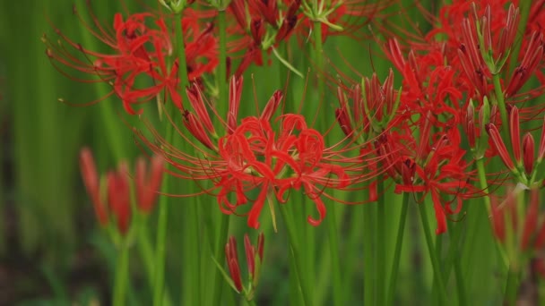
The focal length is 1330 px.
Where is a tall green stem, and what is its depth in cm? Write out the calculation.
Pixel: (433, 255)
Edges: (420, 204), (445, 302)
Size in the image = sqrt((445 - 420)**2 + (302 - 204)**2) = 101 px
Real size ~ 7.7 cm
Depth = focal length * real size / size in the image = 1330 * 7.7 / 101 = 101.4 cm
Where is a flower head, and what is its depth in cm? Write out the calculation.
Pixel: (136, 56)
Edges: (50, 58), (215, 53)
Size in the image = sqrt((215 - 50)**2 + (58 - 53)**2) = 165 px
Real size ~ 13.2 cm
Depth = focal length * real size / size in the image = 1330 * 13.2 / 165 = 106.4 cm
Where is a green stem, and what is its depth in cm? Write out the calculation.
Pixel: (488, 204)
Edges: (477, 159), (506, 266)
Size in the image = sqrt((506 - 477)**2 + (266 - 159)**2) = 111 px
Real size ~ 7.7 cm
Depth = focal length * real size / size in the image = 1330 * 7.7 / 111 = 92.3 cm
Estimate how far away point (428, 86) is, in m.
0.961
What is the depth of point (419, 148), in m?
0.944
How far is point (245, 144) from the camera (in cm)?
91.4
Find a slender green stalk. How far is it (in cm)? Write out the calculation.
Pixel: (222, 64)
Edges: (222, 10), (222, 115)
Size in the image = 115 - 10 = 105 px
Real size ~ 8.0 cm
Depth = focal length * real size / size in the image = 1330 * 8.0 / 105 = 101.3 cm
